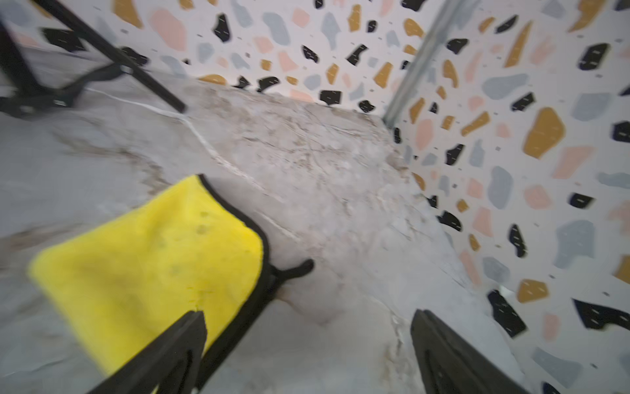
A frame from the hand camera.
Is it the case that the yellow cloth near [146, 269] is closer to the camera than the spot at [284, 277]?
yes
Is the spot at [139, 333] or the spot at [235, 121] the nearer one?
the spot at [139, 333]
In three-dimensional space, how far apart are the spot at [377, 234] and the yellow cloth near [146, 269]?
266 millimeters
